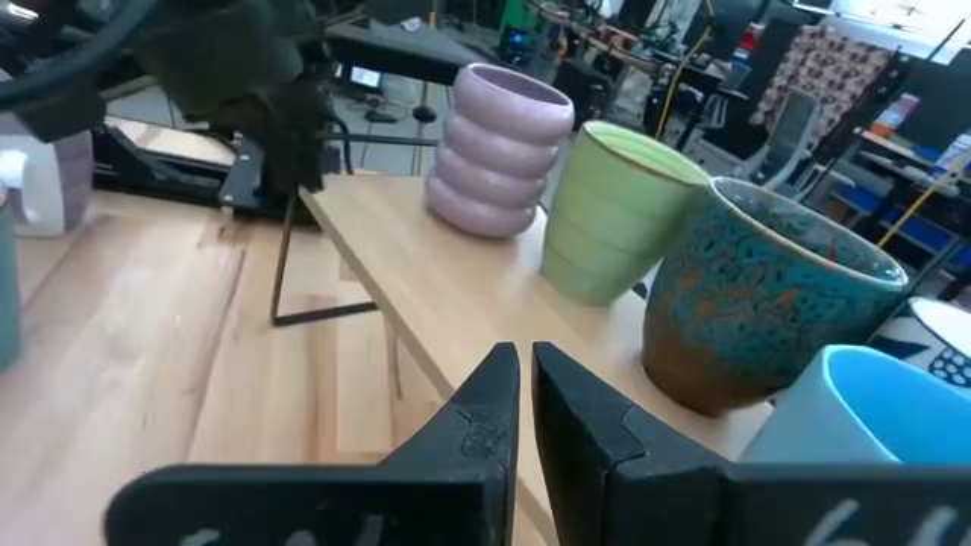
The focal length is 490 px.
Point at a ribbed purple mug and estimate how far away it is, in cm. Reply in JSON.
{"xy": [510, 120], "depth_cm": 33.1}
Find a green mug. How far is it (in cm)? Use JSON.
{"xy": [631, 184], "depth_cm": 27.5}
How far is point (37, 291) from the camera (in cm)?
38.0
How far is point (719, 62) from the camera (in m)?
3.78
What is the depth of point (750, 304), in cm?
22.3
